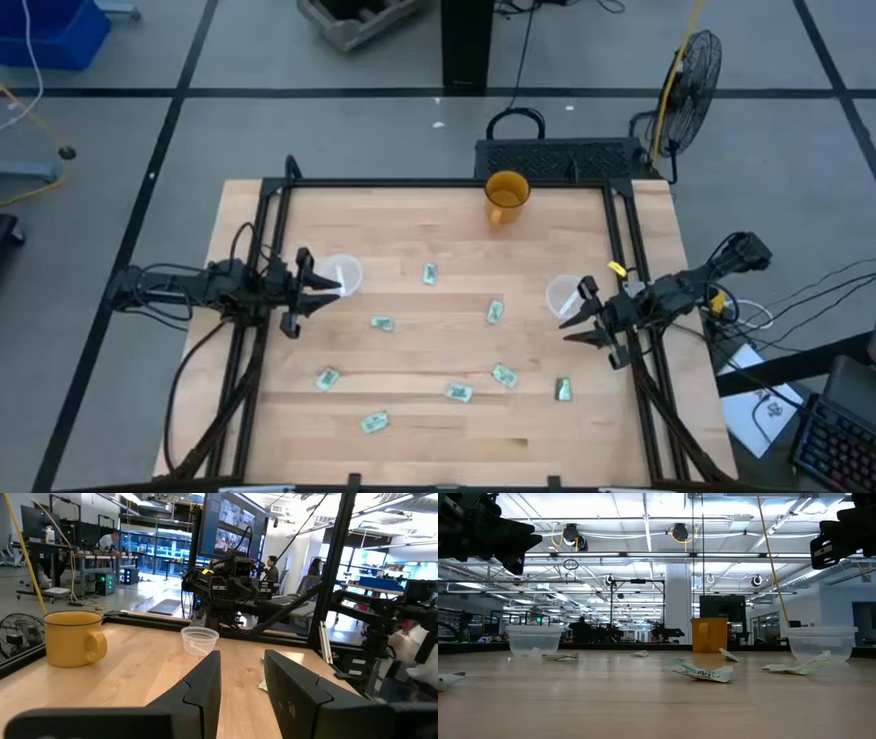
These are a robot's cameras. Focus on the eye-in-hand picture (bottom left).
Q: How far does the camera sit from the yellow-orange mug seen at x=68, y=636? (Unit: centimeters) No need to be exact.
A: 43 centimeters
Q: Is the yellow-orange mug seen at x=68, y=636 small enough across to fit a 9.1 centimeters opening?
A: no
